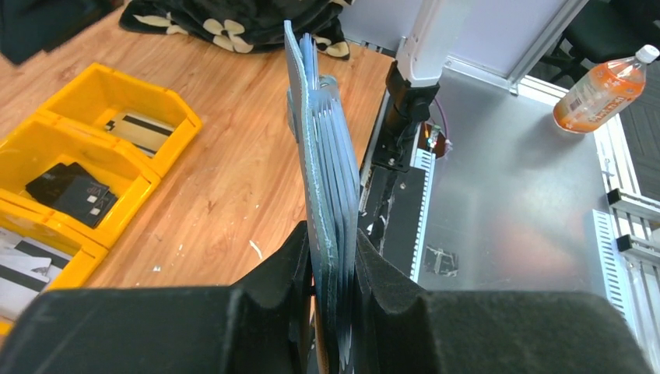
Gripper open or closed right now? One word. Closed
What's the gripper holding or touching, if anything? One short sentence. It's holding a thin, light blue item with several layers, seen edge-on.
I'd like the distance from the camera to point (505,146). 0.713 m
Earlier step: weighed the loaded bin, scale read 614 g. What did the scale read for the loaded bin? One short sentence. The scale read 614 g.
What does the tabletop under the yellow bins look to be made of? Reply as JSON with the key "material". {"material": "wood"}
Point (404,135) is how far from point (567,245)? 0.361 m
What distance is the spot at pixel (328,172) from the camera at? 0.103 m
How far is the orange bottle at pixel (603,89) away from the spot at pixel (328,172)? 0.814 m
